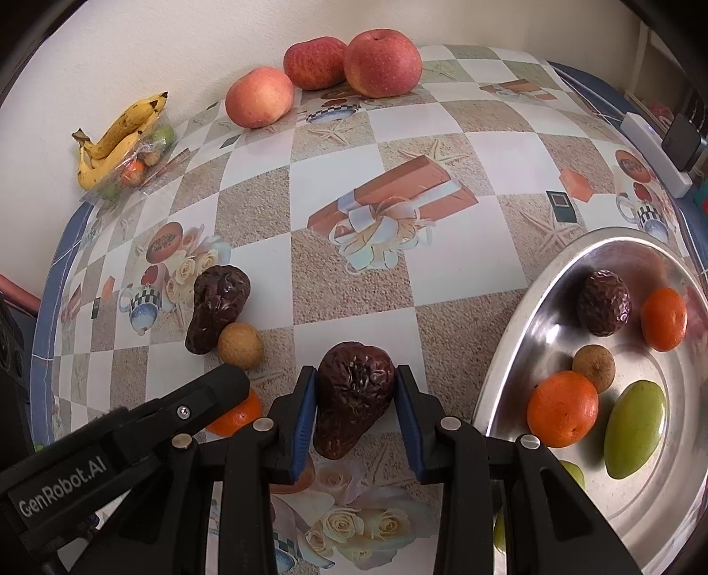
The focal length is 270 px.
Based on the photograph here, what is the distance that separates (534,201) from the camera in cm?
13.7

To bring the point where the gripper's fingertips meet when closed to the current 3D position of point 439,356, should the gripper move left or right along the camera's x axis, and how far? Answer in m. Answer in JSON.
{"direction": "right", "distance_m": 0.041}

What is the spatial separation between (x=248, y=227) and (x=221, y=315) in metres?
0.076

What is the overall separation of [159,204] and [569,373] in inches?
14.06

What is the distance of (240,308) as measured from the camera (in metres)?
0.140

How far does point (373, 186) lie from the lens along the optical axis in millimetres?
162

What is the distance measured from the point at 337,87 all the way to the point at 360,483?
354mm

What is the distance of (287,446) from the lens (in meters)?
0.068

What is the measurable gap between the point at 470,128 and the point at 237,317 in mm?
210

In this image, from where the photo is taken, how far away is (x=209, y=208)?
19.4 centimetres

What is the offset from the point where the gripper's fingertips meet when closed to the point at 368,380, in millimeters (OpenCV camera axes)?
(5, -7, -26)

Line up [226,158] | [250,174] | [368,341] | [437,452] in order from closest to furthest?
[437,452], [368,341], [250,174], [226,158]

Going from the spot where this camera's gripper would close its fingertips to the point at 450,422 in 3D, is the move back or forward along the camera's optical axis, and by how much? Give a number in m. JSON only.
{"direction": "back", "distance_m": 0.055}

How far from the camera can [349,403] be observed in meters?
0.102

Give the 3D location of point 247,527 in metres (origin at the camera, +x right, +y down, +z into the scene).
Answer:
(-0.022, 0.046, 0.039)

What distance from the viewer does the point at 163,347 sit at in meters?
0.164

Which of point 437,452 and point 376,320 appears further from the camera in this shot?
point 376,320

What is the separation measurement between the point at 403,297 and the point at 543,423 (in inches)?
3.67

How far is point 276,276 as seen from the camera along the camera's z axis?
6.28 inches

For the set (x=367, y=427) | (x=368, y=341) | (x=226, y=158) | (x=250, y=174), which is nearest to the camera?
(x=367, y=427)

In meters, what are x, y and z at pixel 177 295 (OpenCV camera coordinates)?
(-0.133, -0.006, 0.175)

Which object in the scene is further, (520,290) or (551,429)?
(520,290)

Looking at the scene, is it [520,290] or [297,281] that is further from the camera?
[297,281]

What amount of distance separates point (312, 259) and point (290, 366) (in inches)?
2.46

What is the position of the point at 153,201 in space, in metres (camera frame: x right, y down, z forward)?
(-0.224, -0.115, 0.229)

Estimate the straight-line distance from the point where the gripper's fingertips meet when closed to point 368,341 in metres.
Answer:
0.020

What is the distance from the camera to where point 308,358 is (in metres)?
0.140
